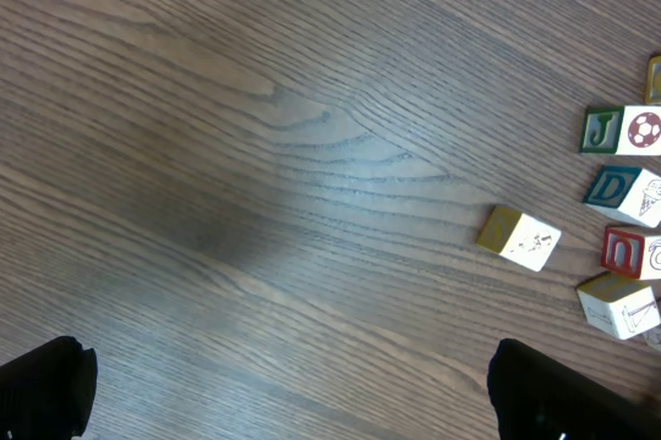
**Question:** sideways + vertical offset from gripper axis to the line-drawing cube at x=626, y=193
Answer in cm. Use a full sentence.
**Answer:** The sideways and vertical offset from the gripper's axis to the line-drawing cube at x=626, y=193 is 22.3 cm to the right and 2.3 cm down.

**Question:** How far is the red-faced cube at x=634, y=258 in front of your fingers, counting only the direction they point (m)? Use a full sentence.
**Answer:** The remaining forward travel before the fingers are even with the red-faced cube at x=634, y=258 is 0.156 m.

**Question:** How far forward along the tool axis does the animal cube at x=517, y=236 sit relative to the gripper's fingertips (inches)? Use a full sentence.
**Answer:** The approach depth from the fingertips to the animal cube at x=517, y=236 is about 5.9 in.

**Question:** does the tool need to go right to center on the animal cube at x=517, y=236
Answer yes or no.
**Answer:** yes

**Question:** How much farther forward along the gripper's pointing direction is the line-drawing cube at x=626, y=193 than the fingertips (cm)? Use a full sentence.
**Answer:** Depth-wise, along the approach, the line-drawing cube at x=626, y=193 lies in front of the fingers by 16.3 cm.

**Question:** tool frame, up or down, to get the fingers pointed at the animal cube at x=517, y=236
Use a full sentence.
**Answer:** For pointing at the animal cube at x=517, y=236, the required vertical shift in the end effector's frame is down.

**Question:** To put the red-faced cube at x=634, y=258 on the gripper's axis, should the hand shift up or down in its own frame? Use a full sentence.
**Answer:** For pointing at the red-faced cube at x=634, y=258, the required vertical shift in the tool frame is down.

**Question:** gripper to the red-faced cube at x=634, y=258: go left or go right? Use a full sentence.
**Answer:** The side of the gripper that the red-faced cube at x=634, y=258 is on is the right.

